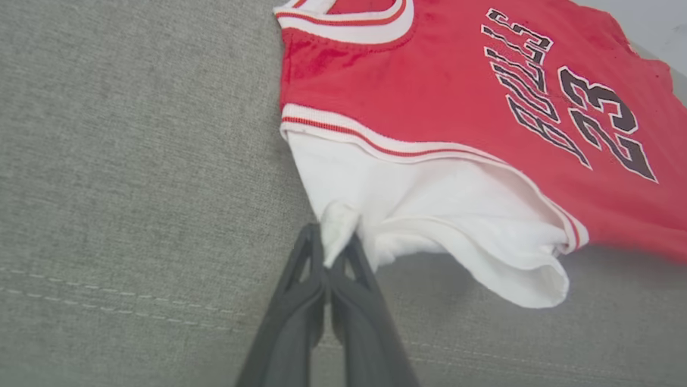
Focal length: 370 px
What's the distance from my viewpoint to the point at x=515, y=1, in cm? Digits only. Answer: 36.3
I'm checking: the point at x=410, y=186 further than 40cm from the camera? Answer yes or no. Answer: No.
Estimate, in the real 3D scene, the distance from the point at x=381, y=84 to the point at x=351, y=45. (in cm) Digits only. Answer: 3.0
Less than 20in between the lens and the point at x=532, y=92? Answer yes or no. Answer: Yes.
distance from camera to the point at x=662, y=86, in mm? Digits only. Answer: 402
